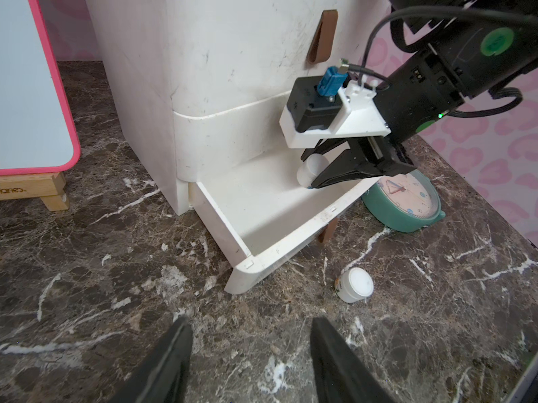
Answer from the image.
end effector lateral offset to the wooden stand at column 40, row 185 = left: 20.7 cm
end effector lateral offset to the drawer at column 262, row 216 = right: 1.5 cm
end effector lateral offset to the whiteboard at column 4, row 121 = left: 22.4 cm
the whiteboard at column 4, row 121 observed depth = 20.4 cm
